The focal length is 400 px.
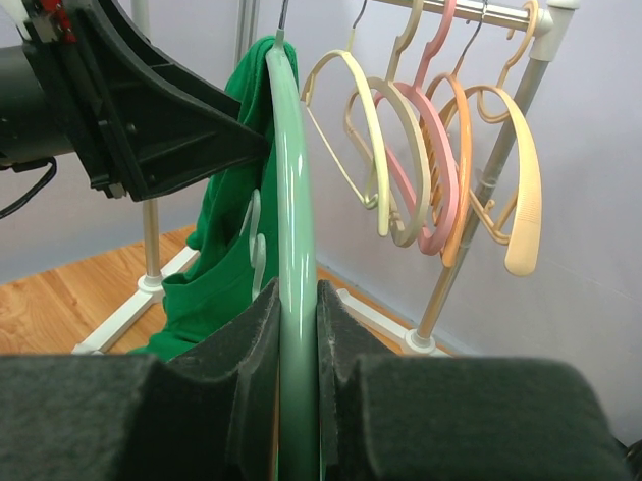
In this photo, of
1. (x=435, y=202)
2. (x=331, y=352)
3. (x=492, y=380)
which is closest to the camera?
(x=492, y=380)

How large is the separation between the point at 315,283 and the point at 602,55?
0.60 m

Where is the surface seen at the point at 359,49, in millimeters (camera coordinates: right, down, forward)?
(70, -352, 725)

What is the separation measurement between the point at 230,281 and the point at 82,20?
18.5 centimetres

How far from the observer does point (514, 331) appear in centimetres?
70.0

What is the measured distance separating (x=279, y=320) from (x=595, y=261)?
2.089 ft

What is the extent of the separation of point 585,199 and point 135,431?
0.68 meters

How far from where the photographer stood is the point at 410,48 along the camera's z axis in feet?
2.18

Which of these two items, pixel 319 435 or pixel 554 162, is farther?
pixel 554 162

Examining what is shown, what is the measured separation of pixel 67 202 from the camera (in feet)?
2.46

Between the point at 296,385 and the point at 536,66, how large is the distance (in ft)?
1.49

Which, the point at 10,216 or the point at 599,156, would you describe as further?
the point at 10,216

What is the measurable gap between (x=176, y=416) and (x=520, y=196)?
341mm

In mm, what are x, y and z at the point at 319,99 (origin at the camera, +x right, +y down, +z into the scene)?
(-3, -290, 810)

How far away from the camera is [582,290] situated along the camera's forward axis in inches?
24.05

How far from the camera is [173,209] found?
37.39 inches

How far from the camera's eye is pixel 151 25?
71.9 cm

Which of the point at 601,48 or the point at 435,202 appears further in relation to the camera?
the point at 601,48

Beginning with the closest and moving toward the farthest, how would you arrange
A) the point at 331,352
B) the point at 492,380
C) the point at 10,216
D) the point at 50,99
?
the point at 492,380, the point at 331,352, the point at 50,99, the point at 10,216

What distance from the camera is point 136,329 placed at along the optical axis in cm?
64.7

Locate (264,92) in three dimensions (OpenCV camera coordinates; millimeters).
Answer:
(-33, -87, 231)

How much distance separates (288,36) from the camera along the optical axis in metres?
0.81

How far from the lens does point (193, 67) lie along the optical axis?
32.31 inches
